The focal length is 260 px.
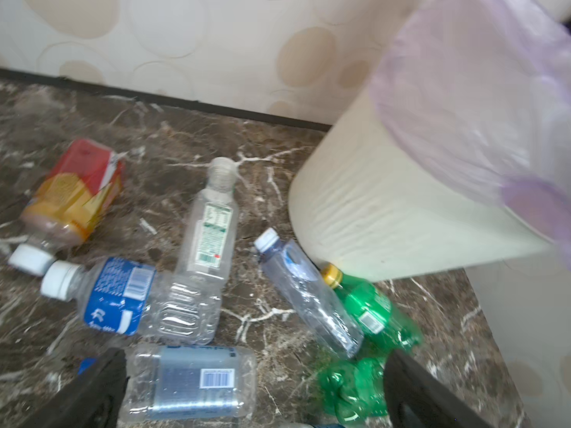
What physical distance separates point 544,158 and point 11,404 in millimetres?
438

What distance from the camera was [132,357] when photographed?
0.707ft

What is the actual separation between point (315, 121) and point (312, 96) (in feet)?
0.247

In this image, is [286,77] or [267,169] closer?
[267,169]

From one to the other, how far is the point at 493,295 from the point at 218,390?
2.158ft

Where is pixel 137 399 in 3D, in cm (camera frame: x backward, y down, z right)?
(-20.2, 14.6, -12.5)

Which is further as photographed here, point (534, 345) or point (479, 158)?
point (534, 345)

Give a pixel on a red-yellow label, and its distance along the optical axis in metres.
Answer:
(74, 194), 0.230 metres

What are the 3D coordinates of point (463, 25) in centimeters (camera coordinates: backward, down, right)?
(-19.7, -12.2, 12.1)

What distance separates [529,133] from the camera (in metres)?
0.180

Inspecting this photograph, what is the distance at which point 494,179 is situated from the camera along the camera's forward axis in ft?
0.672

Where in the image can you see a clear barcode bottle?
[187,380]

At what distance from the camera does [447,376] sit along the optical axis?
46.4 cm

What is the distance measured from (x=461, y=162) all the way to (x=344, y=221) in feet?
0.458

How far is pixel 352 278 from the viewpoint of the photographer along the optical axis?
0.385 m

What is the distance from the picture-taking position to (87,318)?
0.208 metres

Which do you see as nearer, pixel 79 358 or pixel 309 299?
pixel 79 358

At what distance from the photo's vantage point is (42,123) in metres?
0.288

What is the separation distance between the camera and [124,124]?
0.343 meters
